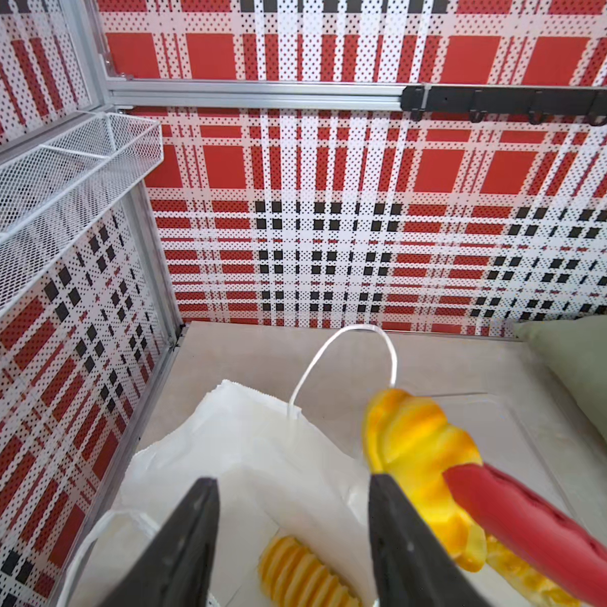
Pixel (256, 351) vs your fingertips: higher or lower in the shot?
higher
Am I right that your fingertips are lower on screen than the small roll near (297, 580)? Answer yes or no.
no
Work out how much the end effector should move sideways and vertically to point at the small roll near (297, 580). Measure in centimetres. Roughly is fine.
right: 1 cm, then down: 37 cm
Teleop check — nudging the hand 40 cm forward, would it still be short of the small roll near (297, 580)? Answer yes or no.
no
